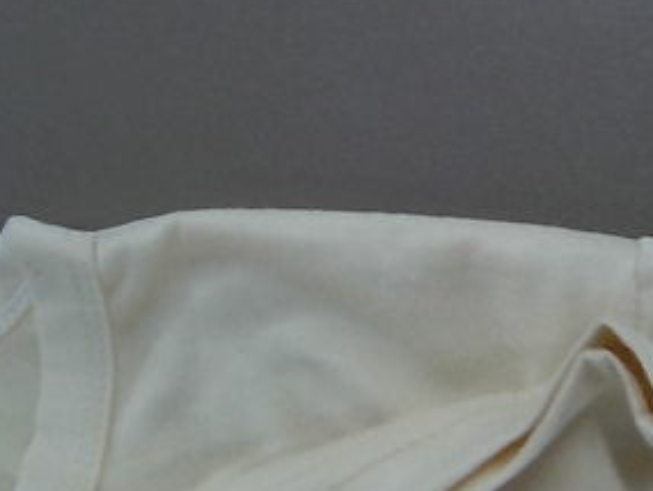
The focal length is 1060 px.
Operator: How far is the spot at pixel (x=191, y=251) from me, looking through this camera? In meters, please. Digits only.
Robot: 0.233
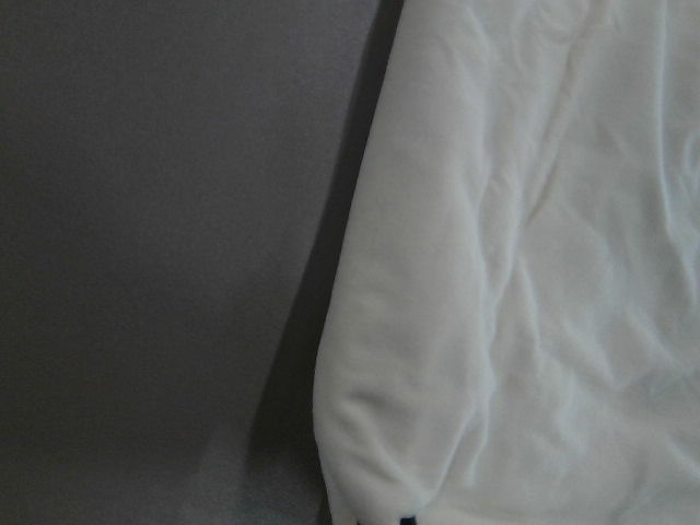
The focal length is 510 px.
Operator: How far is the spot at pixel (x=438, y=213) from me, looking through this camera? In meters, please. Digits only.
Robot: 0.149
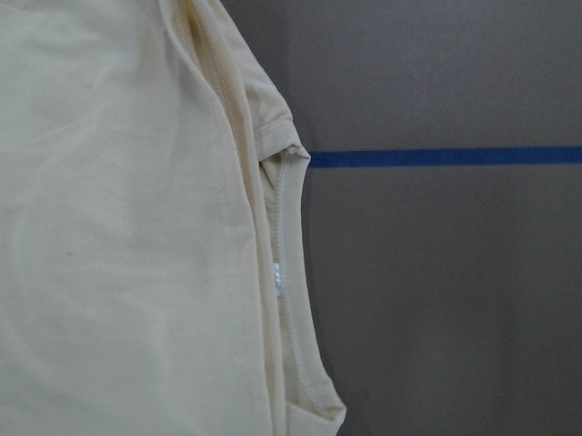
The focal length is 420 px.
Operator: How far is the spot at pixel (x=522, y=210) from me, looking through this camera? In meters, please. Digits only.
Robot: 0.239
